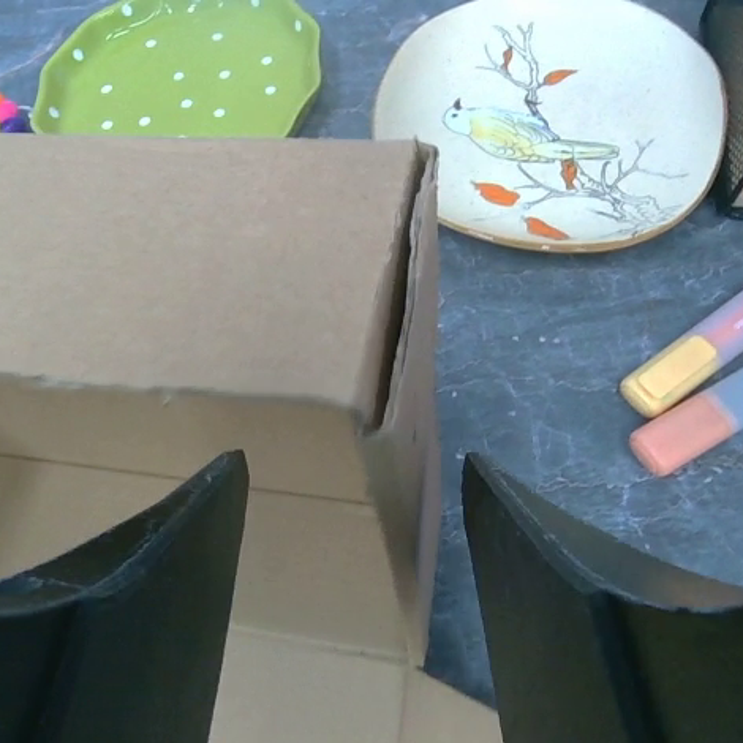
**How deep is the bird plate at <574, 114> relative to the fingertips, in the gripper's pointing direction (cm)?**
28

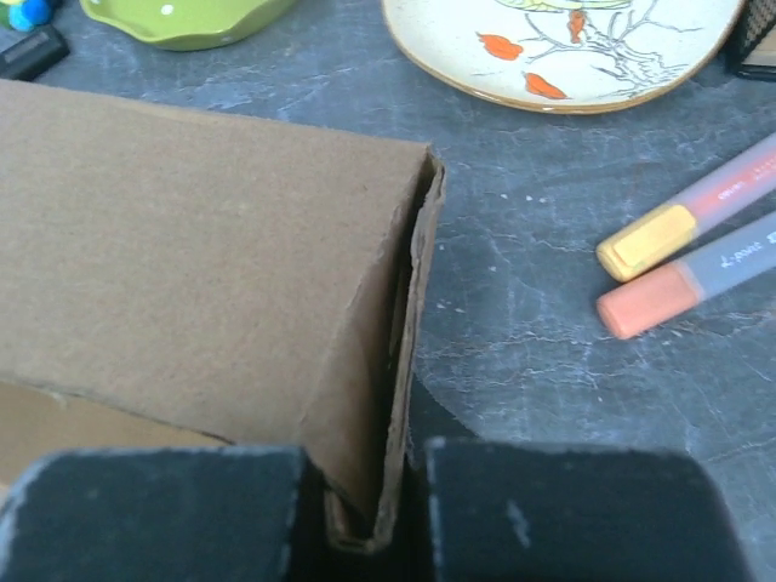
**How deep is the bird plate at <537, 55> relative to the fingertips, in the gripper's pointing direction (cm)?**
19

